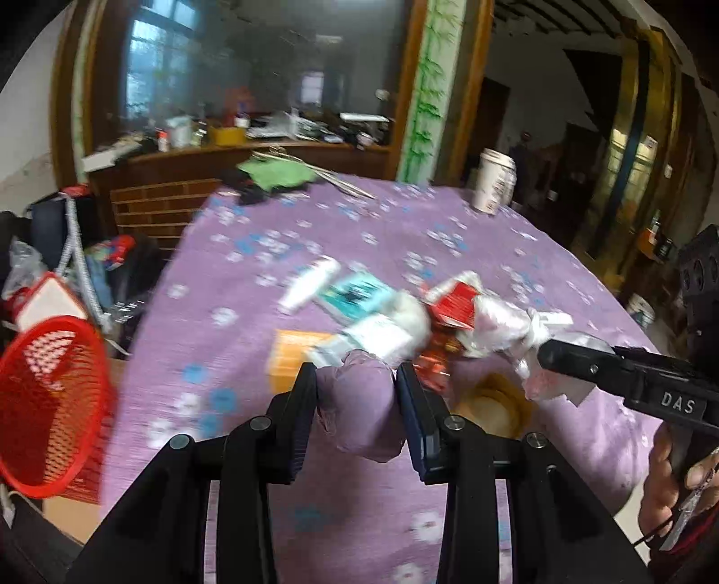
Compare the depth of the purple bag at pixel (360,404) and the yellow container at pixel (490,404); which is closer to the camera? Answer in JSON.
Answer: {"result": "purple bag"}
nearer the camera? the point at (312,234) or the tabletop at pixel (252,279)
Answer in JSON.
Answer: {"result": "tabletop at pixel (252,279)"}
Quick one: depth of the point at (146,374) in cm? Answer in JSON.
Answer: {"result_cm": 20}
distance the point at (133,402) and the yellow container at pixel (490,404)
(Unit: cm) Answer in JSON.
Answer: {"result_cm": 33}
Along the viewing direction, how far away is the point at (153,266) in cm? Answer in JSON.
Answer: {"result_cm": 82}
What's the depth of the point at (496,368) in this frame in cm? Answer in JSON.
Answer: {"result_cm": 27}
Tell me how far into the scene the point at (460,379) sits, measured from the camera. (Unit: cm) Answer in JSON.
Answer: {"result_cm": 26}
